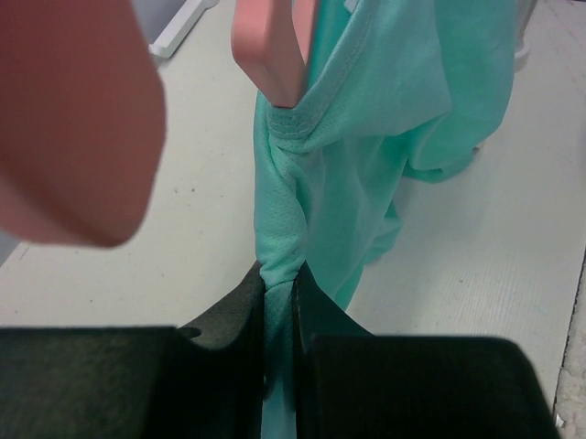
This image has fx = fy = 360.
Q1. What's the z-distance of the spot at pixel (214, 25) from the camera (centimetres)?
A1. ~67.1 cm.

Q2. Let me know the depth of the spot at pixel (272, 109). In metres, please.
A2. ~0.112 m.

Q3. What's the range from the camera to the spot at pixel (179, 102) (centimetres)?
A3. ~60.0 cm.

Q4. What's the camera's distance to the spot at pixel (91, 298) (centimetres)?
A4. ~47.4 cm.

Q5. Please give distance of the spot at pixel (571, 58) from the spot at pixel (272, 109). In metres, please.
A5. ~0.618 m.

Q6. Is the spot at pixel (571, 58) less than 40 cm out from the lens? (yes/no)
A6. No.

